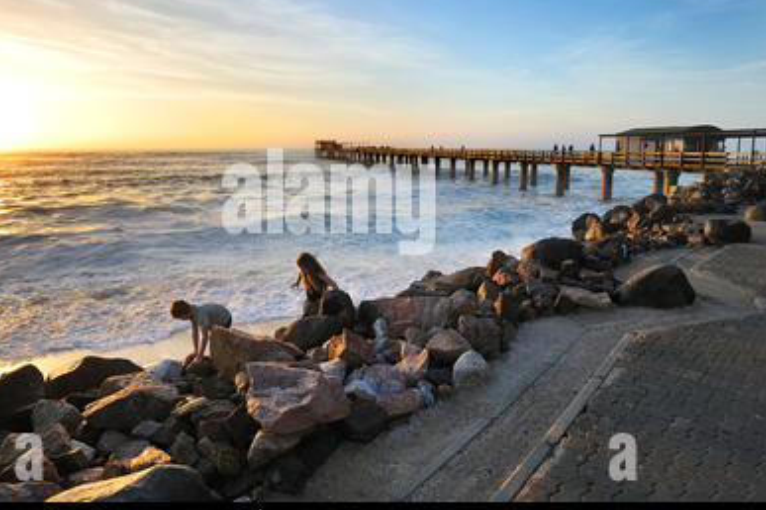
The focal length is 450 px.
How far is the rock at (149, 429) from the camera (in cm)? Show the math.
Opposite edges: (132, 429), (162, 429)
Real span ≈ 35.2 cm
Span in the image = 162 - 132 = 30 px
Depth = focal length · real span / span in the image = 450 · 35.2 / 30 = 528.0 cm
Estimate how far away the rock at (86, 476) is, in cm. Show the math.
Opposite edges: (66, 481), (105, 471)
Real span ≈ 40.6 cm
Span in the image = √((105 - 66)² + (481 - 471)²) = 40 px
Depth = focal length · real span / span in the image = 450 · 40.6 / 40 = 456.8 cm
